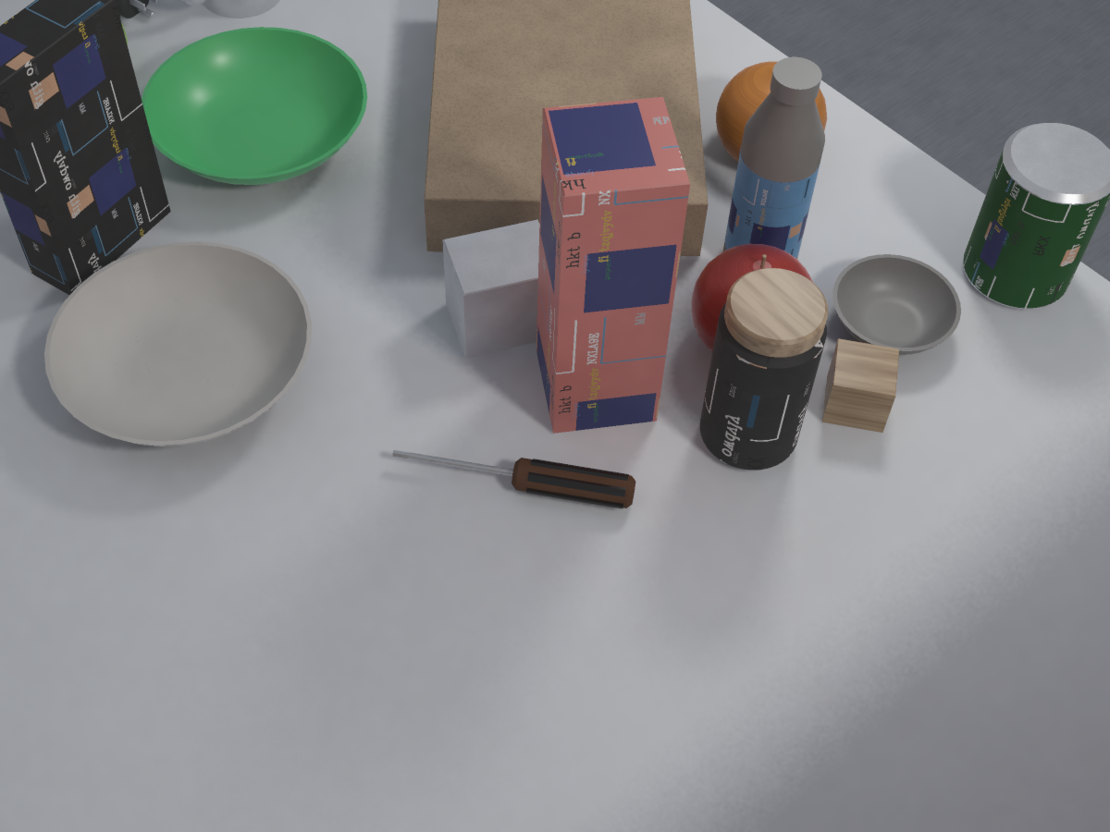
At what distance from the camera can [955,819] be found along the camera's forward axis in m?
0.79

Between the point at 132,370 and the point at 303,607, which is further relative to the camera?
the point at 132,370

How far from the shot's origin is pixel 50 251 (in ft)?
3.14

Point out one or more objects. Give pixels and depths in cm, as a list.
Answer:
- box [493, 287]: 91.8 cm
- bowl [254, 104]: 110.0 cm

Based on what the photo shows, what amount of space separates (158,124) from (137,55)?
0.12 metres

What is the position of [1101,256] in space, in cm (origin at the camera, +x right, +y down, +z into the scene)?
(74.3, -21.7, 198.1)

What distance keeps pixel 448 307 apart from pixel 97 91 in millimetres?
261

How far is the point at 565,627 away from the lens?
0.85m

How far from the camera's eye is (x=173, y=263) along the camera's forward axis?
3.201 feet

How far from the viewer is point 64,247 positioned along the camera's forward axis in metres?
0.95

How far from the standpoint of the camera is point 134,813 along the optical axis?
776mm

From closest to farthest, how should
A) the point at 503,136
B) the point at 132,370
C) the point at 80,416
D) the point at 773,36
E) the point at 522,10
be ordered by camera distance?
the point at 80,416
the point at 132,370
the point at 503,136
the point at 522,10
the point at 773,36

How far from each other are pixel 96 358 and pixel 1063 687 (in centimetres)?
62.9

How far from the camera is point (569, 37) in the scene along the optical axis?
1.08 meters

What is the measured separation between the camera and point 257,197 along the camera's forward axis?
1.05m

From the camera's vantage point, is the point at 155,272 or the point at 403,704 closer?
the point at 403,704

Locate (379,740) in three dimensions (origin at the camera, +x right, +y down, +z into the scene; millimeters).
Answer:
(-97, 179, 804)

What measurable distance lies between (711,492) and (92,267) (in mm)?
445
